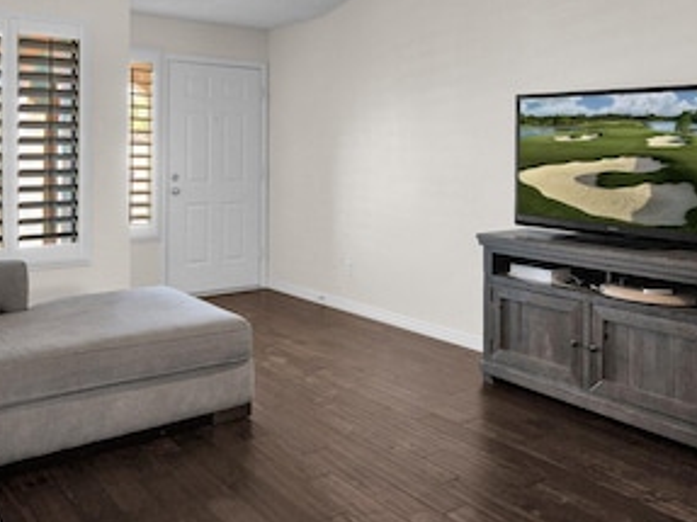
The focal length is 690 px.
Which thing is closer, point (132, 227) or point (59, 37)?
point (59, 37)

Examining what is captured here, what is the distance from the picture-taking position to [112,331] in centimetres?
297

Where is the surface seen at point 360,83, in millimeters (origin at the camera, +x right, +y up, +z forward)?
(94, 1396, 5232)

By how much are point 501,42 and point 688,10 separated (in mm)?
1130

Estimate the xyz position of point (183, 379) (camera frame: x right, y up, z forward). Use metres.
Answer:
(-0.72, -0.50, 3.09)

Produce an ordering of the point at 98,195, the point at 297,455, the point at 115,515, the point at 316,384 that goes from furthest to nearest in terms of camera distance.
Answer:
the point at 98,195, the point at 316,384, the point at 297,455, the point at 115,515

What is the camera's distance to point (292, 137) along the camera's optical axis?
601 cm

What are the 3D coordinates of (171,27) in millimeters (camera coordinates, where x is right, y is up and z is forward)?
(-1479, 1955, 5508)

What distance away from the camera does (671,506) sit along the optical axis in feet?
8.64

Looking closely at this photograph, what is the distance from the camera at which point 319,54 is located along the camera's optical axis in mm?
5598

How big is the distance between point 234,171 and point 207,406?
3.29 m

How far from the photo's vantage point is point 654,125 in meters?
3.21

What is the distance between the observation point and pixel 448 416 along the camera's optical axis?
344cm

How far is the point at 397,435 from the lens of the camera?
10.5ft

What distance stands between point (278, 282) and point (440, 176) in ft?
7.38

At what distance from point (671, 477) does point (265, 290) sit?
4.10 meters

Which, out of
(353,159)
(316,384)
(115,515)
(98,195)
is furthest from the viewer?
(353,159)

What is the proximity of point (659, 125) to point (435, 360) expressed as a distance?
1.89 m

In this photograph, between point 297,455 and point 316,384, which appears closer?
point 297,455

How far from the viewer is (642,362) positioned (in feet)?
10.4

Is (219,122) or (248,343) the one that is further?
(219,122)

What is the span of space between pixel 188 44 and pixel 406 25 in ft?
6.47

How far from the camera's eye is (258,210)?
6314 millimetres
